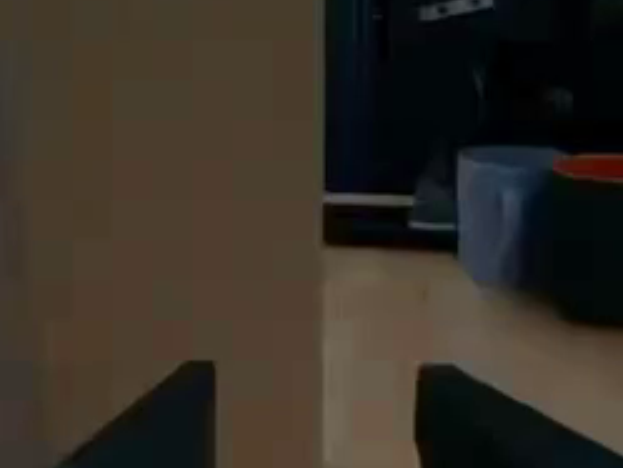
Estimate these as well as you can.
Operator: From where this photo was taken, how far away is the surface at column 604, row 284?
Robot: About 0.53 m
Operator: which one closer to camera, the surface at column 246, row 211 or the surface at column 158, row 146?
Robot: The surface at column 158, row 146
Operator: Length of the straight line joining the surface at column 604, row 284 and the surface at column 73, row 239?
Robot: About 0.45 m
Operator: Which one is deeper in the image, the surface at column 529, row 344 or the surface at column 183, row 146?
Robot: The surface at column 529, row 344
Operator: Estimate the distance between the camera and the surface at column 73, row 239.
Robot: About 0.15 m
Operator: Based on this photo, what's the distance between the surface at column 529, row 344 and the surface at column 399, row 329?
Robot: About 0.08 m
